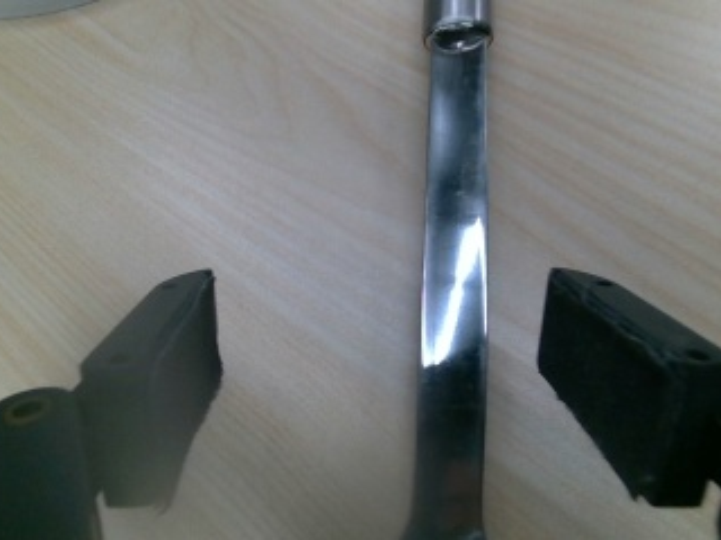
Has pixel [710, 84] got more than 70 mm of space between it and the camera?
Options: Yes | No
Yes
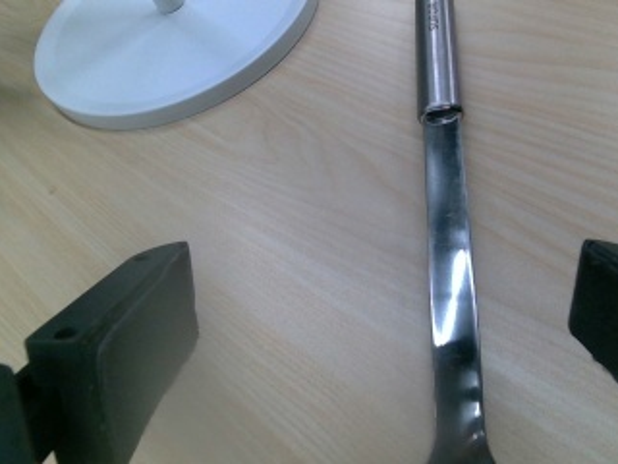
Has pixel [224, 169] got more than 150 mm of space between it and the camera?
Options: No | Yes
Yes
